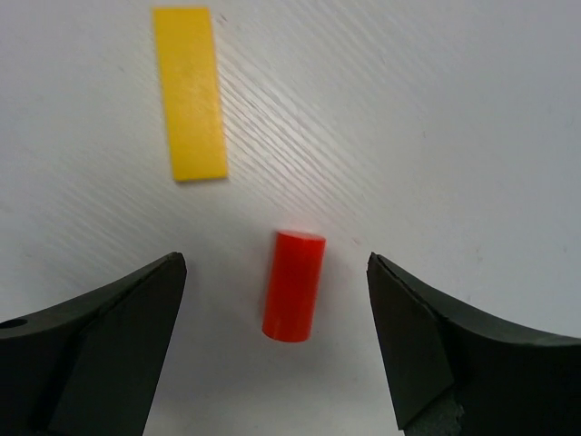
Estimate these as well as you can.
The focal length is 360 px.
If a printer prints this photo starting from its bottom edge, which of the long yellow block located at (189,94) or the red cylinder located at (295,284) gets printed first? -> the red cylinder
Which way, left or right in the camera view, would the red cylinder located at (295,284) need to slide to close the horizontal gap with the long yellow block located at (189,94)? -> left
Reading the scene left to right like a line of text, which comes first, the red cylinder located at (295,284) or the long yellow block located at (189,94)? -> the long yellow block
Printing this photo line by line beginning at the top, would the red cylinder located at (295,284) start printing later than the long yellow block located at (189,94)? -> yes
